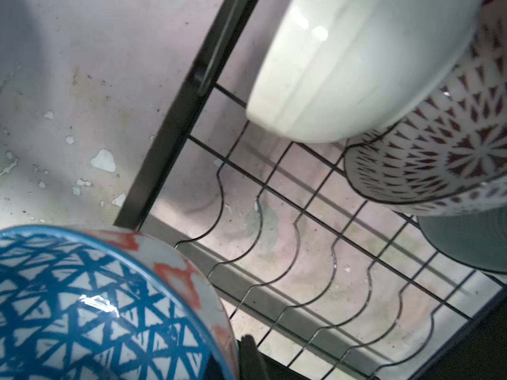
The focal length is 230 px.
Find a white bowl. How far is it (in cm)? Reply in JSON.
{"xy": [360, 54], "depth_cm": 8.0}
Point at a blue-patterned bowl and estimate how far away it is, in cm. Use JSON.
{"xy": [73, 332], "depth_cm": 11.5}
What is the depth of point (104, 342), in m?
0.118
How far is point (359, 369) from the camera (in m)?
0.236
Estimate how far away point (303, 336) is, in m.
0.231
